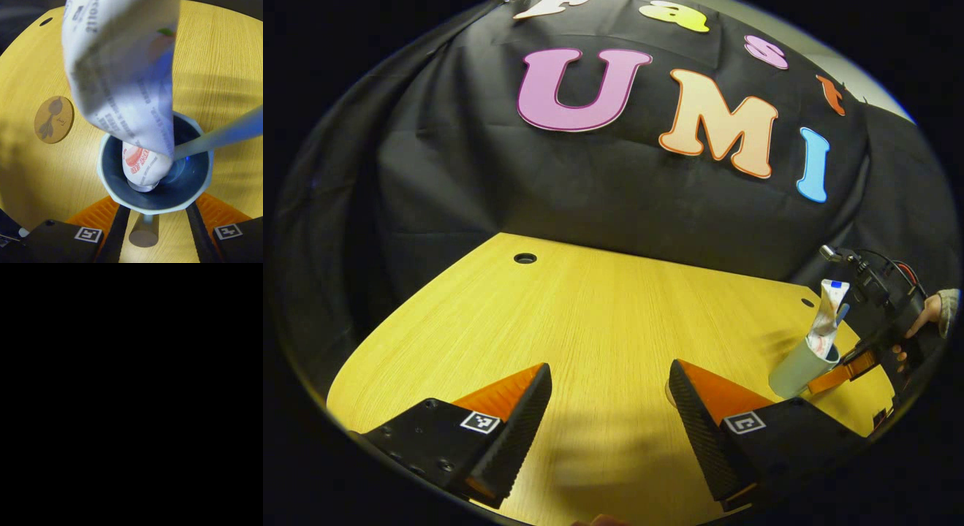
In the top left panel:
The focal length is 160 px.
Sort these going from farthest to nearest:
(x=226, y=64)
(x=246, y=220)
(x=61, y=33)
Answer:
(x=61, y=33) > (x=226, y=64) > (x=246, y=220)

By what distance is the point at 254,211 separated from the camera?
0.13 m

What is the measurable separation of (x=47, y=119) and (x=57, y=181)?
0.11m

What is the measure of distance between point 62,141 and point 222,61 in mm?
271

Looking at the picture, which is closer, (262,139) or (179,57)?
(262,139)

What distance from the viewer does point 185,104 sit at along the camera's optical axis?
0.598 feet

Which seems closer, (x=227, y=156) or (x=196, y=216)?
(x=196, y=216)

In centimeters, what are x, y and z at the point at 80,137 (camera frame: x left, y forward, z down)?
(7.0, 20.3, 0.9)

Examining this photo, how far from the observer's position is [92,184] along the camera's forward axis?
186 millimetres

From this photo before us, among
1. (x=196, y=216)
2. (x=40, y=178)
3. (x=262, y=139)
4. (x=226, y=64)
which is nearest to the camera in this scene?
(x=196, y=216)

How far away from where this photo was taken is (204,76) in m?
0.18

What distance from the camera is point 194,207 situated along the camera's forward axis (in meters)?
0.10

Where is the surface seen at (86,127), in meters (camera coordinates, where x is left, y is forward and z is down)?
(0.061, 0.204, -0.006)

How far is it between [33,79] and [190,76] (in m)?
0.29

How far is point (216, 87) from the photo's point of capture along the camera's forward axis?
177 mm

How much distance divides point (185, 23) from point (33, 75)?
12.68 inches

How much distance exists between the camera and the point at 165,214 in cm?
15.9

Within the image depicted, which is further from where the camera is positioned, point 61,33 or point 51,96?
point 61,33

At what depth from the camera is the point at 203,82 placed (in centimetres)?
18.2

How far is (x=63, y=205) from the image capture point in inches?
7.39

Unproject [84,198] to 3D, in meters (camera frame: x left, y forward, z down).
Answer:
(0.067, 0.184, 0.101)

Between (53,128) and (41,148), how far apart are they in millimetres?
44

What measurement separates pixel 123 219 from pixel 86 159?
0.12 metres
